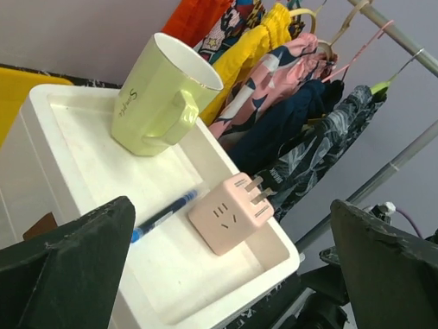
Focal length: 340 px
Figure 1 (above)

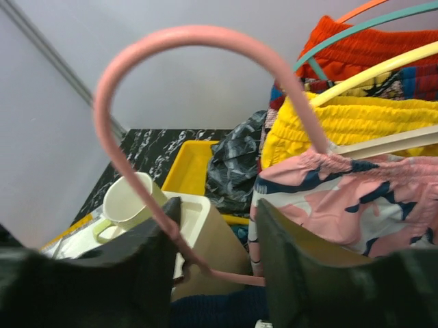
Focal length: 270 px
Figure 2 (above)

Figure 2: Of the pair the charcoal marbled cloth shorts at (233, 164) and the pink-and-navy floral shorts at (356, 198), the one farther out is the charcoal marbled cloth shorts.
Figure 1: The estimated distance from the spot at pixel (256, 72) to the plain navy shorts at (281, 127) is 9.3 centimetres.
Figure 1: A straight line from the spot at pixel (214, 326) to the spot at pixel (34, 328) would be 20.5 centimetres long.
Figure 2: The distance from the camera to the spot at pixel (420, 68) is 26.9 centimetres.
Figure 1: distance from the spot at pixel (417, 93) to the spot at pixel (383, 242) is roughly 80.3 centimetres
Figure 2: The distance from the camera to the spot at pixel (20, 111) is 80.0 centimetres.
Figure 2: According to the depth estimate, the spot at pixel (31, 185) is 84.0 centimetres from the camera.
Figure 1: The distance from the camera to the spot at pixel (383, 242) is 9.5 centimetres.
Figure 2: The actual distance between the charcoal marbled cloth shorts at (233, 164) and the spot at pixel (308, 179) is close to 45.1 centimetres.
